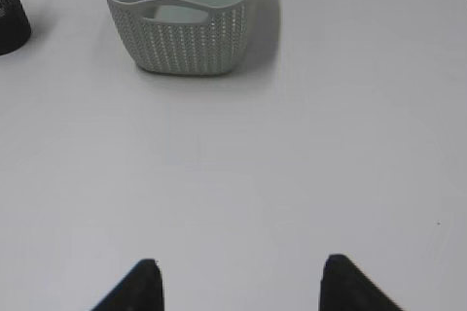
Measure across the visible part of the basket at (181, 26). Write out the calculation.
True span ≈ 13.3 cm
Edges: (117, 27), (249, 27)
Span in the image = 249 − 117 = 132 px
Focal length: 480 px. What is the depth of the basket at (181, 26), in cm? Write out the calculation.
Distance = focal length × true span ÷ span in the image = 480 × 13.3 ÷ 132 = 48.4 cm
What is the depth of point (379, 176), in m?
0.43
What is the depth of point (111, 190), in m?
0.42
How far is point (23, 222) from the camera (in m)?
0.40
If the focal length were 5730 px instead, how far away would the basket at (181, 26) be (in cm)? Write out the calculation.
Distance = focal length × true span ÷ span in the image = 5730 × 13.3 ÷ 132 = 577.3 cm
